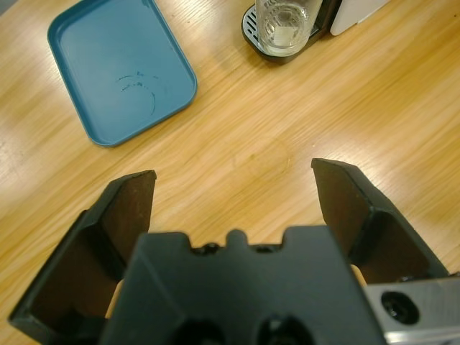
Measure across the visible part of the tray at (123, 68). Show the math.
Real size ≈ 17.1 cm
Opposite edges: (68, 90), (171, 33)
Size in the image = √((171 − 68)² + (90 − 33)²) = 118 px
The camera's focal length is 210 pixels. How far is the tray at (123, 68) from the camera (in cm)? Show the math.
Depth = focal length × real size ÷ size in the image = 210 × 17.1 ÷ 118 = 30.4 cm
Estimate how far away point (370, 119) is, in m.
0.274
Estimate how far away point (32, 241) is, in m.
0.298
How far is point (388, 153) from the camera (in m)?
0.268
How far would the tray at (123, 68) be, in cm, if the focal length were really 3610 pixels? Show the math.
Depth = focal length × real size ÷ size in the image = 3610 × 17.1 ÷ 118 = 523.1 cm
